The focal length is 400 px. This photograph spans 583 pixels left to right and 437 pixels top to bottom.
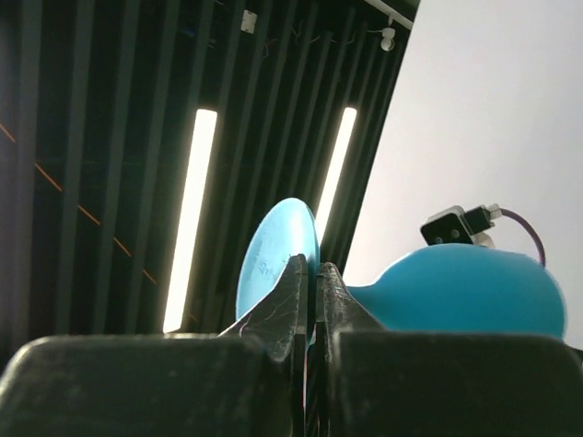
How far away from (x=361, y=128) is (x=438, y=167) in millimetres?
1879

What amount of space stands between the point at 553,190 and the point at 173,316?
6.282 feet

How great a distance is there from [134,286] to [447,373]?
2037 millimetres

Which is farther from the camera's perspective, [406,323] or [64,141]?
[64,141]

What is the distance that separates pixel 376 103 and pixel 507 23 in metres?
1.954

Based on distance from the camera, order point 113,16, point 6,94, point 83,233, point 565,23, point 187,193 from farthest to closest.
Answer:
point 187,193
point 83,233
point 113,16
point 6,94
point 565,23

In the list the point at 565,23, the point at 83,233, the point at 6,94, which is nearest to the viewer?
the point at 565,23

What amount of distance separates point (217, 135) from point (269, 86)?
366mm

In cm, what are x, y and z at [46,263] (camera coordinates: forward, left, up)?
(165.0, 97.0, -18.0)

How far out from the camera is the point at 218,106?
186.8 cm

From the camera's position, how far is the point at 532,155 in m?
0.687

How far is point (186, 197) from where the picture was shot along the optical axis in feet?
6.223

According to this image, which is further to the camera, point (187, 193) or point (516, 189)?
point (187, 193)

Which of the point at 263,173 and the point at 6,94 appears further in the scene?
the point at 263,173

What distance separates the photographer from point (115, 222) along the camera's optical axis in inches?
72.71

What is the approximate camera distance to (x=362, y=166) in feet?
9.074

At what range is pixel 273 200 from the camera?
7.754ft

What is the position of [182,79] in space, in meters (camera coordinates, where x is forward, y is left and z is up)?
(1.742, 0.462, 0.596)

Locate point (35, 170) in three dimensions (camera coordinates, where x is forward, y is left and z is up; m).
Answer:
(1.487, 0.911, 0.171)

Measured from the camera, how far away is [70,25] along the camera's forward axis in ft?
4.558

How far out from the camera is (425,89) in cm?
81.8

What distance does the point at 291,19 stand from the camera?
194.3 centimetres

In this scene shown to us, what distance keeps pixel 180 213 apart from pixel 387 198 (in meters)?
1.252
